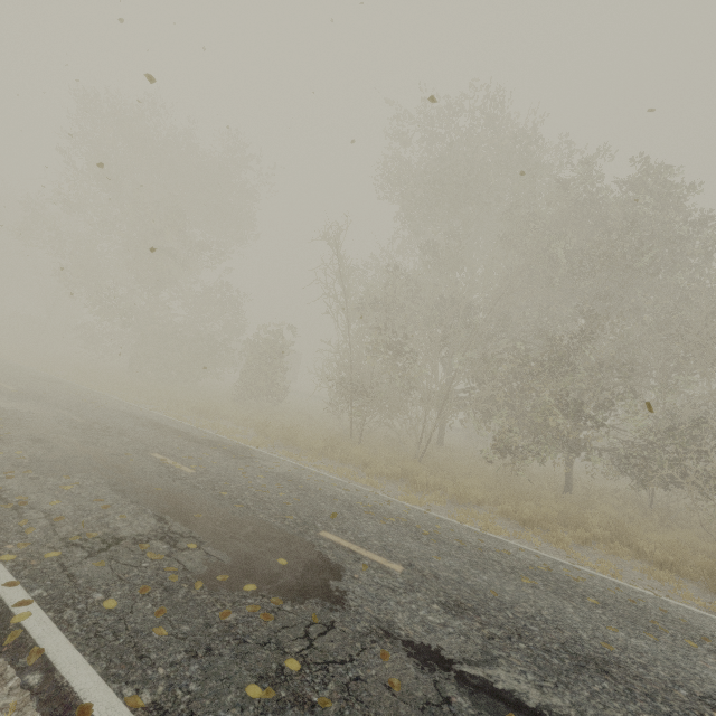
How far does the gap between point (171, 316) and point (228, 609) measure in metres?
25.5

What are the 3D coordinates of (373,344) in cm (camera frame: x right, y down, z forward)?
(66, -61, 1556)

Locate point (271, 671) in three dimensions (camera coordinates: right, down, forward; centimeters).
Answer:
(-78, 281, 320)

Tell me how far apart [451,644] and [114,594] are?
3.68 meters

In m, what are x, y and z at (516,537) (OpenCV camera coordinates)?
(3.87, 4.39, 8.75)

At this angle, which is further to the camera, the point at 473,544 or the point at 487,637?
the point at 473,544

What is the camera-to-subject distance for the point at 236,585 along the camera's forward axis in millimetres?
4281

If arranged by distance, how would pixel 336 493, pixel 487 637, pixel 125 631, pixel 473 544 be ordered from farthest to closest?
pixel 336 493 → pixel 473 544 → pixel 487 637 → pixel 125 631

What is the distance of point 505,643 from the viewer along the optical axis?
4.15 m

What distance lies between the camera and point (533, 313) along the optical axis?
687 inches

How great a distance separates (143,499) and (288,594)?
3.33m

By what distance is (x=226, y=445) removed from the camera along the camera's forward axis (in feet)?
36.5

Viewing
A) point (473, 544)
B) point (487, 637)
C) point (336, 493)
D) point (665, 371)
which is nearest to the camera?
point (487, 637)

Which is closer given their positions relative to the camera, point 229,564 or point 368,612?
point 368,612

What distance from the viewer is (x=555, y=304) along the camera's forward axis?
16.0m

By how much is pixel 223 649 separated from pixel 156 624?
0.74 m

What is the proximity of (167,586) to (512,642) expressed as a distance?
13.3ft

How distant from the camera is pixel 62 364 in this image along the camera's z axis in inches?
967

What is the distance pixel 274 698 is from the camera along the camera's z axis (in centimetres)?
296

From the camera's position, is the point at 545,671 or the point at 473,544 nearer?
the point at 545,671

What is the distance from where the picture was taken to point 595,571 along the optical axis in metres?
7.61

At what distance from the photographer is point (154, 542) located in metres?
4.88

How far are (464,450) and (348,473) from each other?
12300mm
